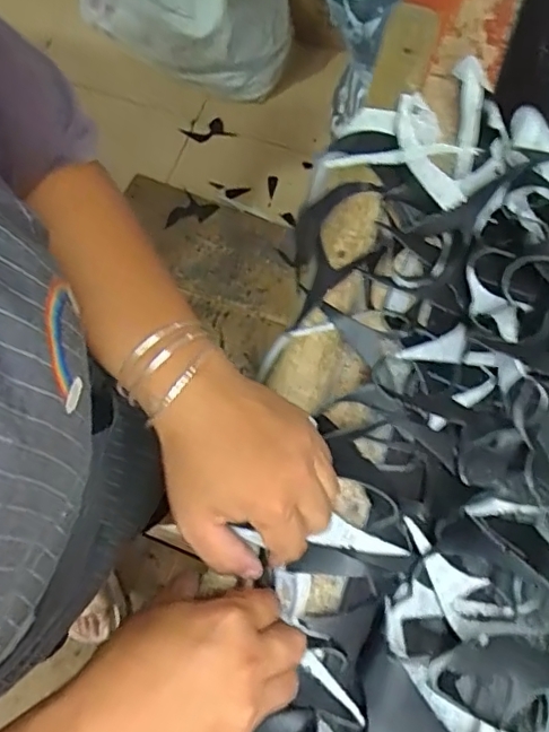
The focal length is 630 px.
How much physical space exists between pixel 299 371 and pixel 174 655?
0.602ft

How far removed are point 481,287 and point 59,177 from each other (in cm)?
30.9

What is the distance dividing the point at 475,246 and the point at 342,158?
0.410ft

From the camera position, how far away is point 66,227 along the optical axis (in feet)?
1.221

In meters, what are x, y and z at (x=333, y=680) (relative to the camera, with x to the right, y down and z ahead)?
(0.037, 0.192, 0.402)

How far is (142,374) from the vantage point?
1.191 feet

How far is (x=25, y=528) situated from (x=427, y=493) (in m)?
0.267

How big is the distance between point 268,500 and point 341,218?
213 millimetres

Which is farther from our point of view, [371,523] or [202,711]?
[371,523]

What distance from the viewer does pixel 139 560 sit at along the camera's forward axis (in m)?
1.279

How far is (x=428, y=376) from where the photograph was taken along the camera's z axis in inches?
17.82

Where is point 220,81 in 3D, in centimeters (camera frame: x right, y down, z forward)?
(-13.3, -70.9, 152.7)

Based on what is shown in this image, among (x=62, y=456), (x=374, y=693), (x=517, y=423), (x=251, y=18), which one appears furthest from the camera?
(x=251, y=18)

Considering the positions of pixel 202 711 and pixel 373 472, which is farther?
pixel 373 472

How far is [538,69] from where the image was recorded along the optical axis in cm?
55.2

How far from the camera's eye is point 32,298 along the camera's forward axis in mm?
266

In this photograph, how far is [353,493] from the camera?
0.442 metres

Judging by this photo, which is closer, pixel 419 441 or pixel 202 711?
pixel 202 711

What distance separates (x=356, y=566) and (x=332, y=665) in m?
0.060

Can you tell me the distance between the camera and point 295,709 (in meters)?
0.407

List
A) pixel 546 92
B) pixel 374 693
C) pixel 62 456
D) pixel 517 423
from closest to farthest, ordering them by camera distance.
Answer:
pixel 62 456 → pixel 374 693 → pixel 517 423 → pixel 546 92

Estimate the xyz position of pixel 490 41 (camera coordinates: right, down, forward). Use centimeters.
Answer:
(19.4, -29.1, 53.3)

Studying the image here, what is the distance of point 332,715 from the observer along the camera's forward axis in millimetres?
399
